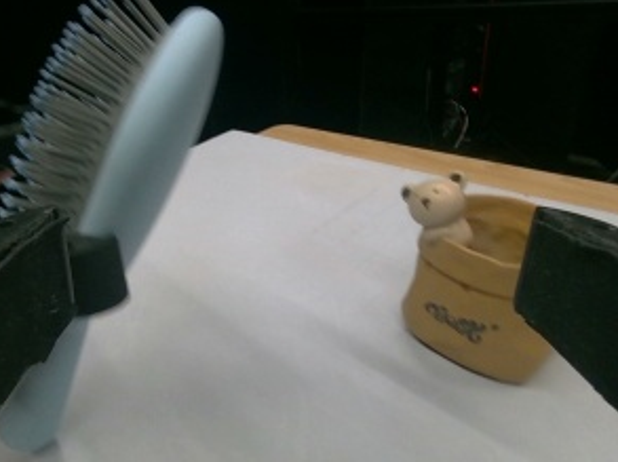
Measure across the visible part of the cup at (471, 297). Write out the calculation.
Actual size ≈ 10.9 cm
Edges: (459, 173), (480, 374)
Size in pixels = sqrt((480 - 459)^2 + (374 - 173)^2) = 202 px
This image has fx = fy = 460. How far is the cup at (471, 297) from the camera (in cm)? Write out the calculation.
Distance = focal length * actual size / size in pixels = 460 * 10.9 / 202 = 24.8 cm
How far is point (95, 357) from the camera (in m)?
0.298
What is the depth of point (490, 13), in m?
1.019
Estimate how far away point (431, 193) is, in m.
0.230
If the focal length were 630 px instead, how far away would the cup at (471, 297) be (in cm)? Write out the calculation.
Distance = focal length * actual size / size in pixels = 630 * 10.9 / 202 = 34.0 cm
